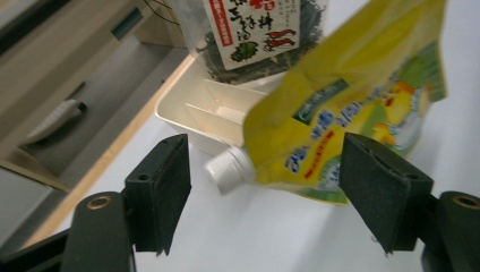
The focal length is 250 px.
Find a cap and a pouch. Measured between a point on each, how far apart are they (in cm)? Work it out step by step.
Cap: pixel (226, 169), depth ≈ 12.3 cm
Pouch: pixel (350, 102), depth ≈ 15.3 cm
Gap across the image ≈ 8.4 cm
Depth gap = 15.3 − 12.3 = 3.0 cm
Straight-line distance = √(gap across the image² + depth gap²) = √(8.4² + 3.0²) = 8.9 cm
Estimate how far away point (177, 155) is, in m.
0.09
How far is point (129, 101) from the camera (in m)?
1.59
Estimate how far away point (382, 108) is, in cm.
17.0
